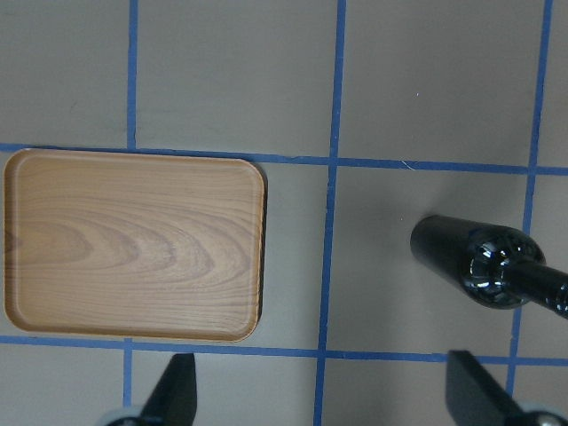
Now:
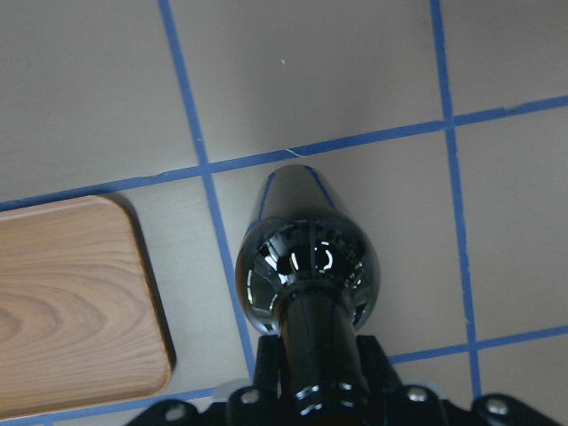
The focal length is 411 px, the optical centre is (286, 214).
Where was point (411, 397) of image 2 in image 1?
on the gripper
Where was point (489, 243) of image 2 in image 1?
hidden
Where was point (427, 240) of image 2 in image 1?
hidden
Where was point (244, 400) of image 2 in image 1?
on the gripper
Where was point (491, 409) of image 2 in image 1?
on the gripper
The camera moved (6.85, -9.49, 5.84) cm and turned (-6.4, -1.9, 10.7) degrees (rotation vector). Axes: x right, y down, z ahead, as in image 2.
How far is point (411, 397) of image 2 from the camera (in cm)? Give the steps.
Match in image 1: it moves with the camera, so can't triangulate
Depth ≈ 11.2 cm
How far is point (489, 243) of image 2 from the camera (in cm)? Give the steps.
Match in image 1: hidden, so can't triangulate
Depth ≈ 44.1 cm
